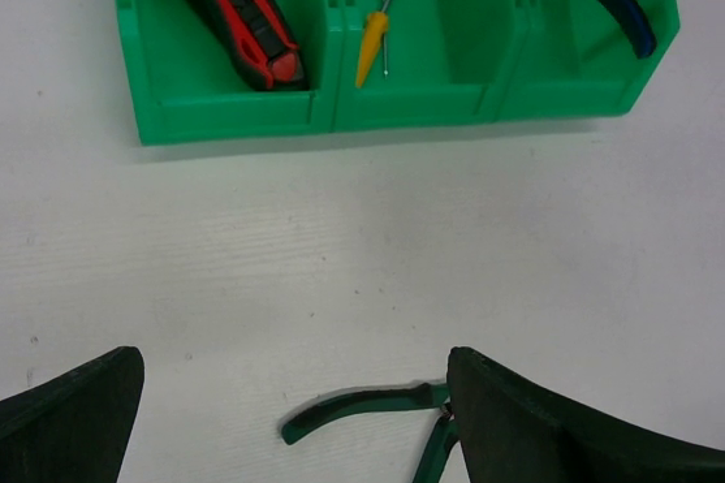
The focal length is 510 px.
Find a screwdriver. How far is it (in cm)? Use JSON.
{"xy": [378, 20], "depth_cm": 35.3}
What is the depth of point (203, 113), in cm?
29.3
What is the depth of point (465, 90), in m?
0.333
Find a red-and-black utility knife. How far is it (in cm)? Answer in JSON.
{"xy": [247, 20], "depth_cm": 28.6}
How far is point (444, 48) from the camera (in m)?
0.379
